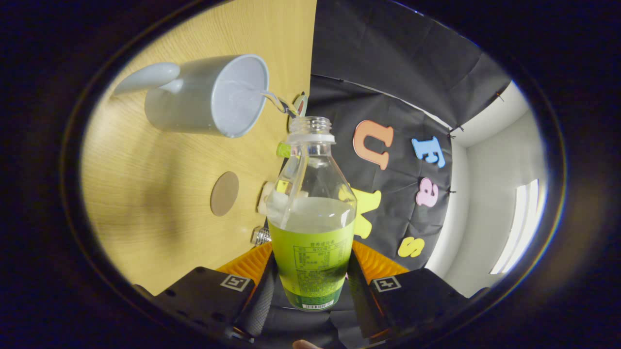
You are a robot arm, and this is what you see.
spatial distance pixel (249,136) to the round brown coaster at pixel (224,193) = 148 millimeters
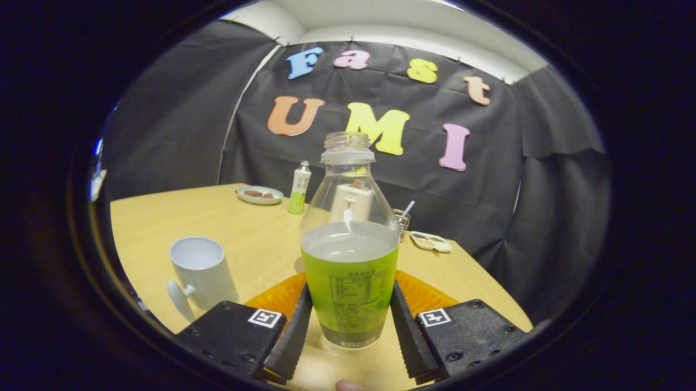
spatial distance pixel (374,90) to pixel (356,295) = 1029 millimeters
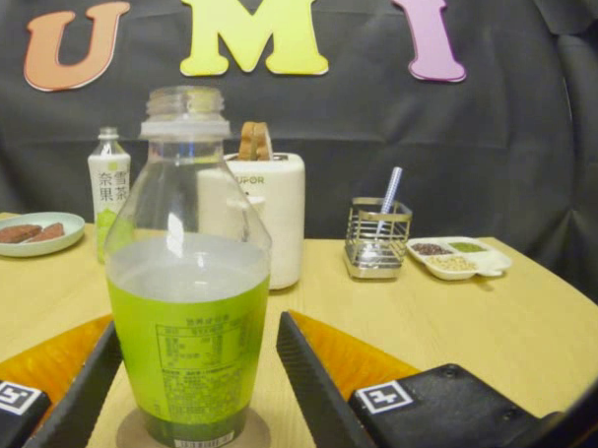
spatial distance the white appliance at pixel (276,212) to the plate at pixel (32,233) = 441 millimeters
